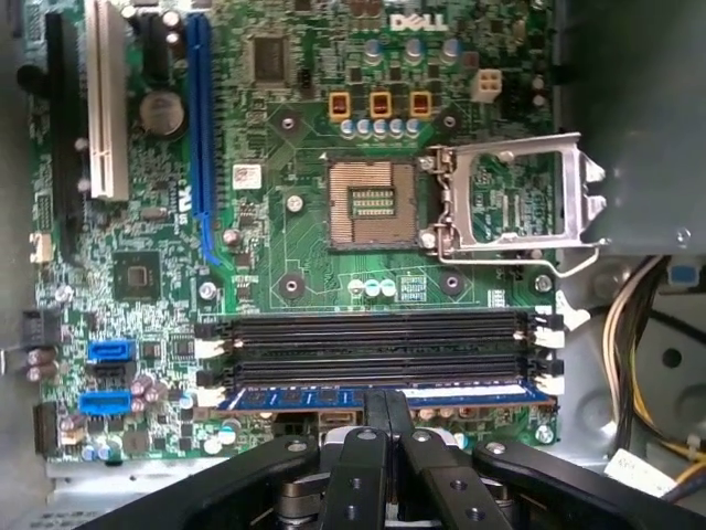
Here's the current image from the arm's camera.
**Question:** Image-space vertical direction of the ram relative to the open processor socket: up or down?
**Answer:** down

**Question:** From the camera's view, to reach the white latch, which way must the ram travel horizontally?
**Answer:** right

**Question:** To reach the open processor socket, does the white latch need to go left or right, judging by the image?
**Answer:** left

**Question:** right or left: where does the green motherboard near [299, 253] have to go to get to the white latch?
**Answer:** right

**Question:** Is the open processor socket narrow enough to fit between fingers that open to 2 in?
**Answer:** Yes

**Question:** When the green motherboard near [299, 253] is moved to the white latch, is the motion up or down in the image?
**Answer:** down

